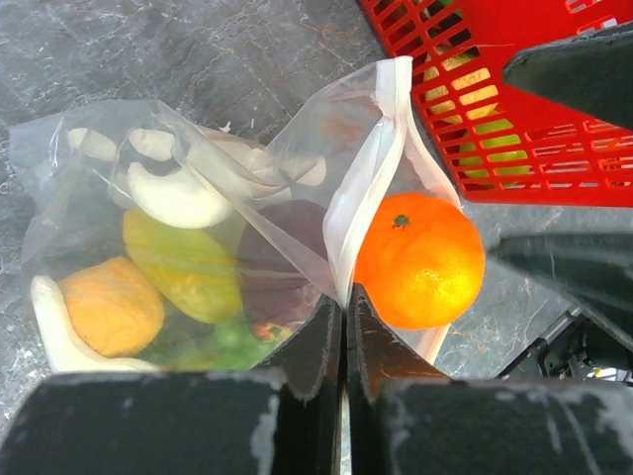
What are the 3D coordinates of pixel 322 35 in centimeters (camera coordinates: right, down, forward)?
(0.6, -18.3, 38.7)

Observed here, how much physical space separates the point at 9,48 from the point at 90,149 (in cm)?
7.8

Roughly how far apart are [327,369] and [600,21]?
0.893 ft

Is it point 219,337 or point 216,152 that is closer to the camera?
point 219,337

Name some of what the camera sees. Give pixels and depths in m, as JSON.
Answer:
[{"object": "zipper", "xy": [360, 188], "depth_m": 0.134}, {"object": "zip-top bag", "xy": [73, 169], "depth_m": 0.289}]

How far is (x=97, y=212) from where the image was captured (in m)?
0.294

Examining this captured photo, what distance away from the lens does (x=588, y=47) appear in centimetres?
13.9

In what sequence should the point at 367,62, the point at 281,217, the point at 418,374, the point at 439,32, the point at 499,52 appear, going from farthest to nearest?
the point at 367,62 → the point at 439,32 → the point at 499,52 → the point at 281,217 → the point at 418,374

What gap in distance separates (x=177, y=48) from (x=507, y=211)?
38.1 cm

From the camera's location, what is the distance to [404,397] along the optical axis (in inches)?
1.27

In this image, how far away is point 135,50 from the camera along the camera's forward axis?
12.54 inches

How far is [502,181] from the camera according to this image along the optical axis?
1.247ft

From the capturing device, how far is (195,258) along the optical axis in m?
0.285

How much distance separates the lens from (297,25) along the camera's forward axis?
1.233 feet

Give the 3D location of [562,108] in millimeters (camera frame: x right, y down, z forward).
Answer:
(174, -91, 288)

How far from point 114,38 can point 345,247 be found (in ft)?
0.915

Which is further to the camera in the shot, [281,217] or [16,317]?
[16,317]

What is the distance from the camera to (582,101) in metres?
0.159
